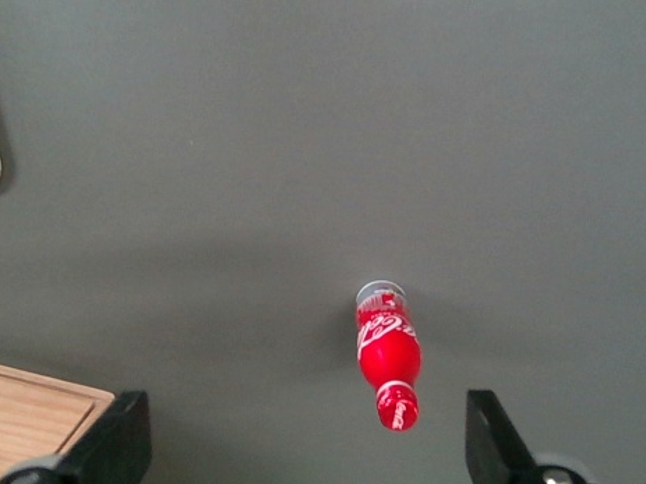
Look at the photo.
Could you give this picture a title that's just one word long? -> Reach
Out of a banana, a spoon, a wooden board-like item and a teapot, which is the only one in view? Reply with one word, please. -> Board
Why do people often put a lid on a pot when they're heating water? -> A lid keeps the heat in, so the water boils sooner.
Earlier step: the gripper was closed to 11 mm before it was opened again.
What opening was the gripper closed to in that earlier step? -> 11 mm
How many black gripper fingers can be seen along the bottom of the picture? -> Two fingers
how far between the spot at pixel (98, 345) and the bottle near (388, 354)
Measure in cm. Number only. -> 31.9
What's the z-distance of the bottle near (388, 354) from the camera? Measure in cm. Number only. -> 41.7
